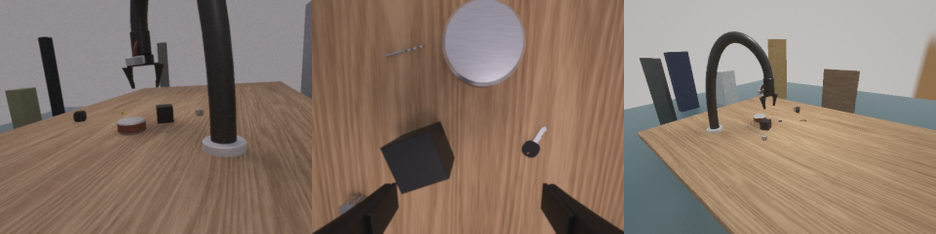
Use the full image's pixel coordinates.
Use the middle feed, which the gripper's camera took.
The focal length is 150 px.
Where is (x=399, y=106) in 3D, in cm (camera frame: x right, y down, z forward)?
(-8.8, -1.4, 19.3)

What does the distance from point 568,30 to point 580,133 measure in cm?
12.8

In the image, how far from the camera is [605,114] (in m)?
0.189

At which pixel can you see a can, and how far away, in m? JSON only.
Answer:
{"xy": [484, 42], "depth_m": 0.146}

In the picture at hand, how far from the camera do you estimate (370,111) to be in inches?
7.68

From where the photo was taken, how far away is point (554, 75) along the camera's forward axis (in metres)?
0.183

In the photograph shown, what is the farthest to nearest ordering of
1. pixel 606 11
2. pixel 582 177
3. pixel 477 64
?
pixel 582 177 → pixel 606 11 → pixel 477 64

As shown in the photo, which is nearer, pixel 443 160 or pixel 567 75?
pixel 443 160

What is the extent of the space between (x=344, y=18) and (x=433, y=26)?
0.108m

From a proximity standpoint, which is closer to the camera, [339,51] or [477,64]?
[477,64]

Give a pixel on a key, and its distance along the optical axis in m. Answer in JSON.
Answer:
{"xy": [533, 144], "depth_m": 0.194}

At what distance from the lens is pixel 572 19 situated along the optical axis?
0.568 feet

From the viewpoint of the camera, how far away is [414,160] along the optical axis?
0.482 feet

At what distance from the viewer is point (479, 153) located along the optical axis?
20.1cm

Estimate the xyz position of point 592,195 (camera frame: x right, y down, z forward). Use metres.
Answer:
(0.173, 0.110, 0.206)

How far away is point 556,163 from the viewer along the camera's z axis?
20.0cm

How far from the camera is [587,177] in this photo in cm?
20.2

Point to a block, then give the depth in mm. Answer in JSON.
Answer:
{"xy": [419, 157], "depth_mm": 147}

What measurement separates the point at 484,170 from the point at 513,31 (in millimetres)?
169
